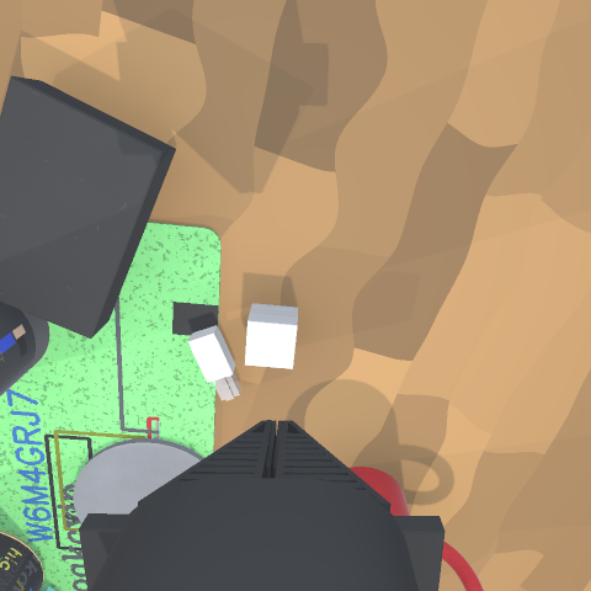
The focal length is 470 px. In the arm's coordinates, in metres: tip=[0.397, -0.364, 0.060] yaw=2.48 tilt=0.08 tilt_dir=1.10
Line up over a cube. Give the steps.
Cube: pixel (271, 336)
Spot straight below the gripper: (285, 340)
Error right in the image ~ -0.008 m
Error up in the image ~ 0.002 m
Image right, in the arm's axes = (cos(yaw), sin(yaw)) = (cos(2.48), sin(2.48)) = (-0.789, 0.614)
Image up, in the arm's axes = (-sin(yaw), cos(yaw)) = (-0.614, -0.789)
Move = error right * image right + error up * image up = -0.008 * (-0.789, 0.614) + 0.002 * (-0.614, -0.789) = (0.005, -0.006) m
Goal = tip + move = (0.397, -0.364) + (0.005, -0.006) = (0.402, -0.370) m
Length of the move = sqrt(0.005**2 + (-0.006)**2) = 0.008 m
Lined up already (within 0.02 m)? 0.008 < 0.02, so yes
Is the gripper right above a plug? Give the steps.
Plug: pixel (216, 361)
Spot straight below the gripper: (285, 340)
Error right in the image ~ -0.039 m
Error up in the image ~ -0.019 m
Image right, in the arm's axes = (cos(yaw), sin(yaw)) = (cos(2.48), sin(2.48)) = (-0.789, 0.614)
Image up, in the arm's axes = (-sin(yaw), cos(yaw)) = (-0.614, -0.789)
Move = error right * image right + error up * image up = -0.039 * (-0.789, 0.614) + (-0.019) * (-0.614, -0.789) = (0.042, -0.009) m
Goal = tip + move = (0.397, -0.364) + (0.042, -0.009) = (0.439, -0.373) m
Length of the move = sqrt(0.042**2 + (-0.009)**2) = 0.043 m
Lined up (within 0.02 m)? 0.043 >= 0.02, so no
